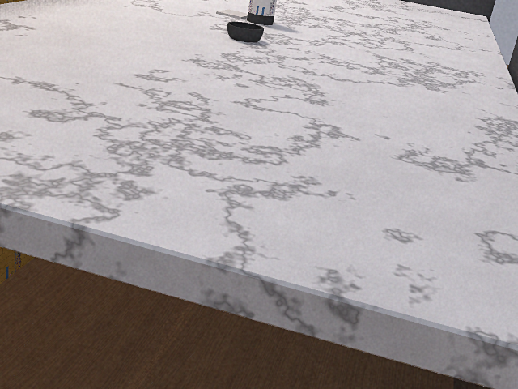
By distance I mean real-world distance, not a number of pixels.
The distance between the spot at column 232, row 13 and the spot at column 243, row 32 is 222 millimeters.
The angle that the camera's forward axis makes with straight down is 67 degrees.
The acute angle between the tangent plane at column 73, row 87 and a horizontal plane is 0 degrees.
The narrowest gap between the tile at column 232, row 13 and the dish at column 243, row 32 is 144 millimeters.
